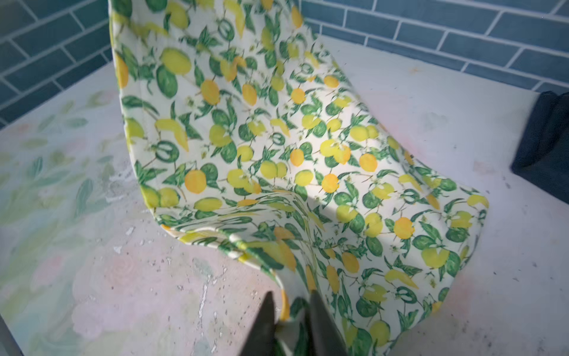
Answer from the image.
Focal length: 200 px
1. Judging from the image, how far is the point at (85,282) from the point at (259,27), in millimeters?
363 mm
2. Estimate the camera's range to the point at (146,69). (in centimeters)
That's 15.5 cm.
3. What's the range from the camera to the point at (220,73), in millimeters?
Around 210 mm.
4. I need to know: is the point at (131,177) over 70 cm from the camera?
no
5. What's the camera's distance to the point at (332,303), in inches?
The depth is 6.4 in.
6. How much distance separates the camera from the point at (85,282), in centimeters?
Close to 25.1 cm.
